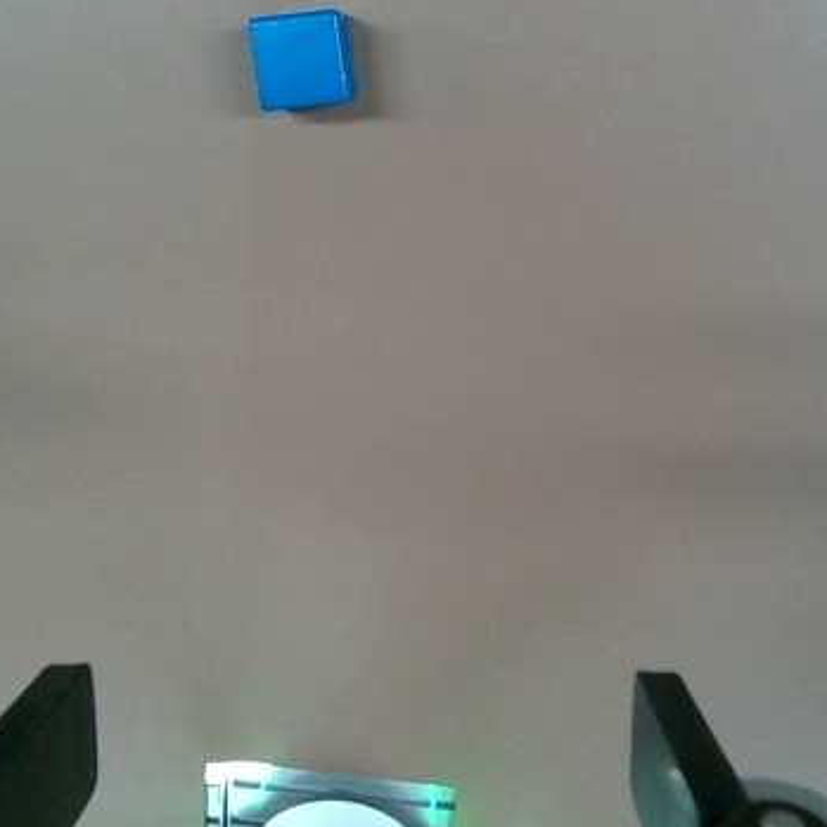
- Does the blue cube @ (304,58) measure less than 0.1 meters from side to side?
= Yes
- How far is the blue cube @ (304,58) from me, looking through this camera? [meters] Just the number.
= 0.501
